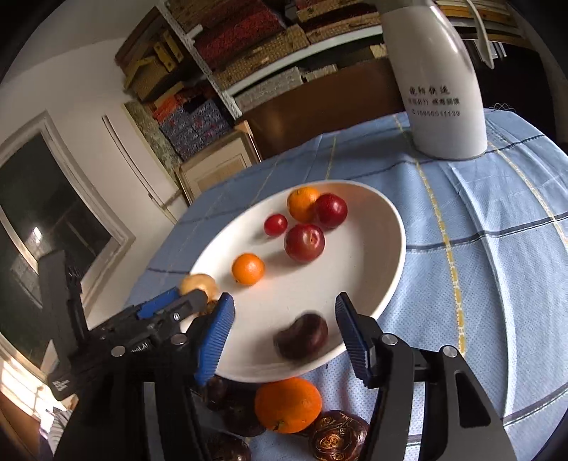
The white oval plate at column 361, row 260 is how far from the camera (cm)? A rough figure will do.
Looks like 20 centimeters.
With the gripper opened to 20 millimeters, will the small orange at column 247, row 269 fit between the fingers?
No.
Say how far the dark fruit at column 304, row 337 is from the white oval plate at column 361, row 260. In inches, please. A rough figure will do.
It comes to 4 inches.
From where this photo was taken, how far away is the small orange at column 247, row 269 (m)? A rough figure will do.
The depth is 0.23 meters.
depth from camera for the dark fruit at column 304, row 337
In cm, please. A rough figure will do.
About 14 centimeters from the camera.
